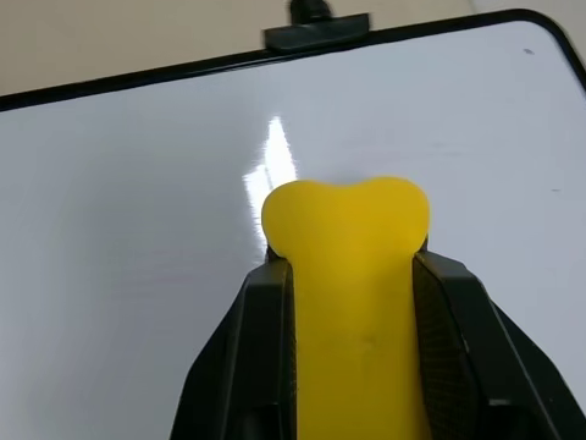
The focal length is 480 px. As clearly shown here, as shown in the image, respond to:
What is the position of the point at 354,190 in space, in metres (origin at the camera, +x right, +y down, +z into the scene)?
(0.013, -0.006, 0.103)

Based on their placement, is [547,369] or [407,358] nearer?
[547,369]

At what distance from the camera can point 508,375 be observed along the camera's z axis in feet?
0.207

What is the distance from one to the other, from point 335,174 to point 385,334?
46 mm

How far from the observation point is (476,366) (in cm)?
6.4

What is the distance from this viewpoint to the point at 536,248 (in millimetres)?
113

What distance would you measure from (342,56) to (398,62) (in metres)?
0.015

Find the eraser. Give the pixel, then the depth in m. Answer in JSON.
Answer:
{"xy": [353, 303], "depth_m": 0.093}

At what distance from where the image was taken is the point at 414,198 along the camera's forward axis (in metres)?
0.102

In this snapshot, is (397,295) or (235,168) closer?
(397,295)

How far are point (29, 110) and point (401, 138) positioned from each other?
0.310 feet

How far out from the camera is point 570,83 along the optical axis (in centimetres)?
12.9

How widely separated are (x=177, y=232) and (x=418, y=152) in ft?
0.207

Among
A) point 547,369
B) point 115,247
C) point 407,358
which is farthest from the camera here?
point 115,247

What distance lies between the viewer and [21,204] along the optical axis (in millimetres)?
116

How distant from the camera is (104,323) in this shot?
0.106 m

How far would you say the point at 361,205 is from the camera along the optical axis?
0.332ft

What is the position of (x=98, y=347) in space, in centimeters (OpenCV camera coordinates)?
(-4.2, 2.8, 10.4)
